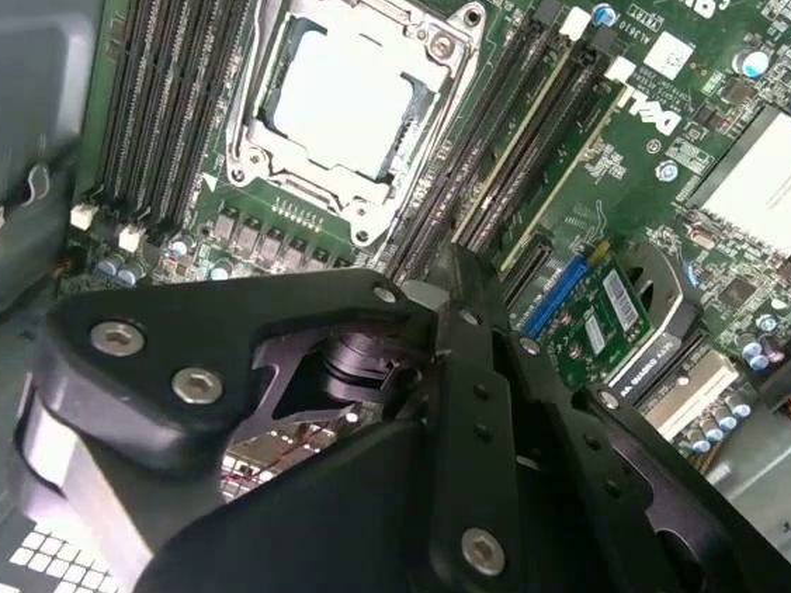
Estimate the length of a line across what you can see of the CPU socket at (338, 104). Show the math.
Actual size ≈ 7.8 cm
Edge pixels: (240, 80), (444, 131)
Size in pixels = √((444 - 240)² + (131 - 80)²) = 210 px
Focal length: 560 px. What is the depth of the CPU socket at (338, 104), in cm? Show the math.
Distance = focal length × actual size / size in pixels = 560 × 7.8 / 210 = 20.8 cm
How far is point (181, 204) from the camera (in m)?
0.231
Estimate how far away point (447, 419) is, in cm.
8.3
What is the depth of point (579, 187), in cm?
22.1
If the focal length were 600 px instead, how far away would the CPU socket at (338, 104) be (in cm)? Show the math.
Distance = focal length × actual size / size in pixels = 600 × 7.8 / 210 = 22.3 cm
